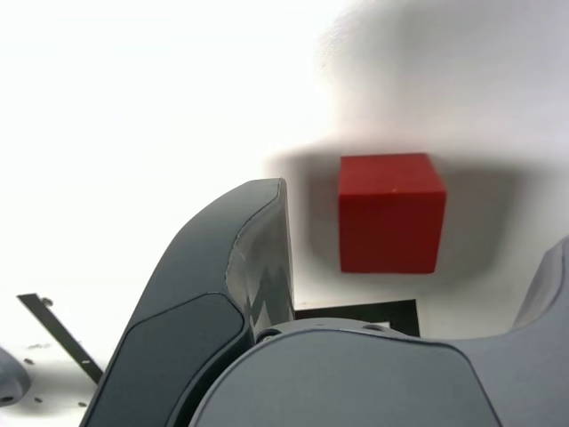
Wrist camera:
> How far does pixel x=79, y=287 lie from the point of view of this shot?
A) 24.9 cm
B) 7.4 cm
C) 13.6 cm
A
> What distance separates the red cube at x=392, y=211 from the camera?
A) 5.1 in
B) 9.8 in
A
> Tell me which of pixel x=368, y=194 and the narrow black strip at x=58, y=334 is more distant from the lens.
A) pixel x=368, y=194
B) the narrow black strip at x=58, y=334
B
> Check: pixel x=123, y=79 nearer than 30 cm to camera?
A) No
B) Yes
B
